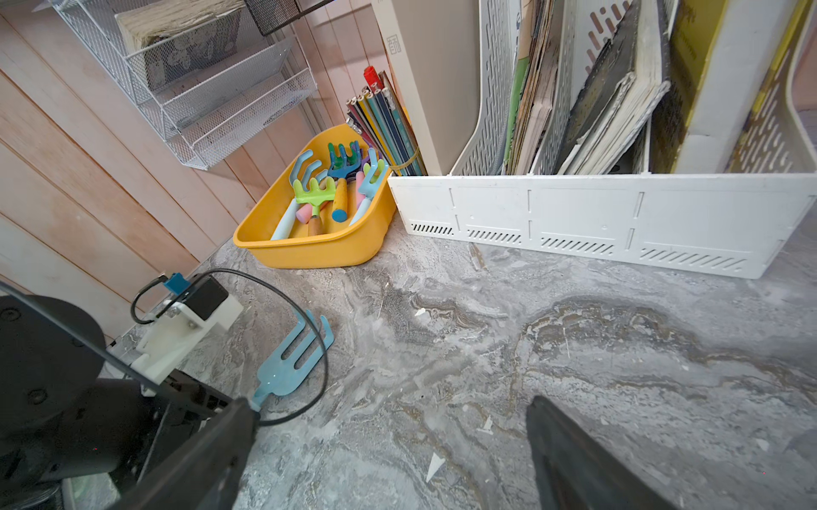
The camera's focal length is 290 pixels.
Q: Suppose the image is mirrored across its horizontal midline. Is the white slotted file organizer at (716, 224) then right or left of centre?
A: right
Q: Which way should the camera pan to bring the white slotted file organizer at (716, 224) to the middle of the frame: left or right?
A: right
